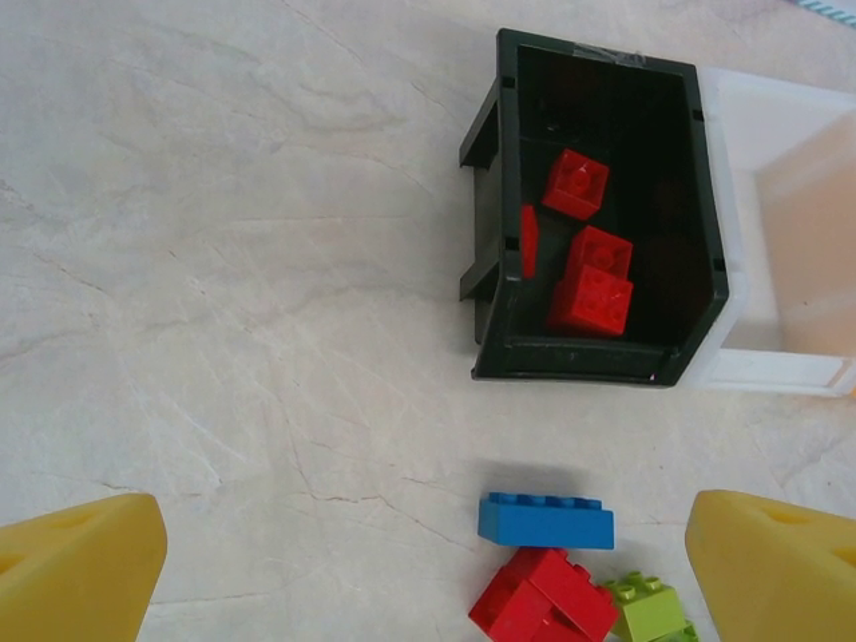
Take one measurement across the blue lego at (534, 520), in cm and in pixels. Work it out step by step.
Actual size ≈ 7.1 cm
Edge pixels: (477, 517), (615, 525)
Size in pixels = √((615 − 477)² + (525 − 517)²) = 138 px
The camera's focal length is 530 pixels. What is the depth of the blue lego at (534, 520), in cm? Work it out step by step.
Depth = focal length × actual size ÷ size in pixels = 530 × 7.1 ÷ 138 = 27.3 cm
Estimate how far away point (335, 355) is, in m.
0.294
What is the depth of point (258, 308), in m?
0.292
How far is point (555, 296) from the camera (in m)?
0.320
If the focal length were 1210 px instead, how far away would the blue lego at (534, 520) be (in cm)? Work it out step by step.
Depth = focal length × actual size ÷ size in pixels = 1210 × 7.1 ÷ 138 = 62.3 cm
